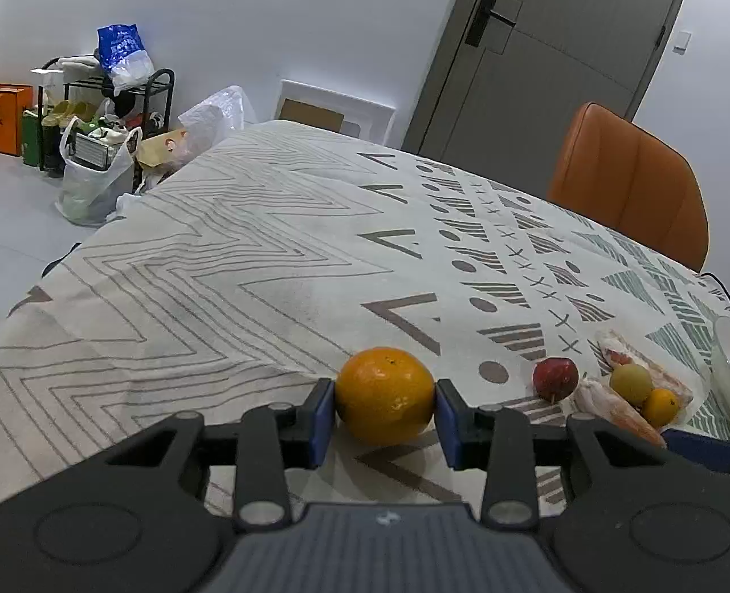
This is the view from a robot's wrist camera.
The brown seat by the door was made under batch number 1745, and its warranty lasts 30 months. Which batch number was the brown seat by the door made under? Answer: The brown seat was made under batch number 1745.
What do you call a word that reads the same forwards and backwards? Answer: A palindrome
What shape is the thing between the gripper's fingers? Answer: Round, like a ball
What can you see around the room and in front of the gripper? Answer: There is an orange fruit, some smaller fruits, a patterned tablecloth, a brown chair, a grey door and a black rack with bags around it.
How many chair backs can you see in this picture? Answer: One
I want to know how far the round orange mandarin at (386, 395) is from the desk at (232, 273). I need it in cm. Answer: Around 11.9 centimetres.
From the camera's point of view, which is nearer: the round orange mandarin at (386, 395) or the desk at (232, 273)? Answer: The round orange mandarin.
